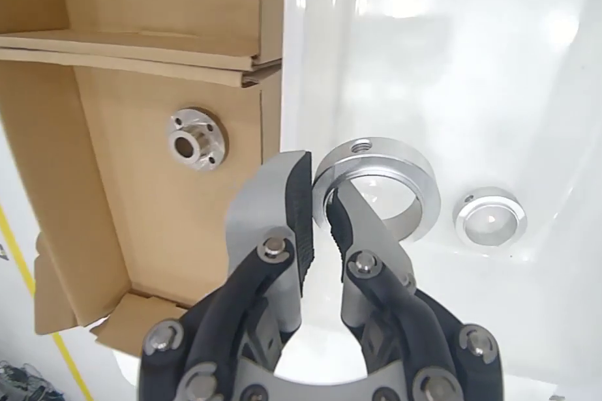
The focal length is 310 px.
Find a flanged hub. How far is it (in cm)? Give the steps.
Position in the image: (197, 141)
Opposite edges: (167, 139), (227, 139)
Span in pixels = 227 - 167 = 60 px
Actual span: about 4.8 cm
Distance = focal length * actual span / span in pixels = 310 * 4.8 / 60 = 24.8 cm
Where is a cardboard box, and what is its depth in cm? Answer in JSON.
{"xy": [102, 175], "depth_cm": 32.3}
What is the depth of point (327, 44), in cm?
21.2
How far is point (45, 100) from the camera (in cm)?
26.2
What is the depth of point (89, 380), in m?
2.178
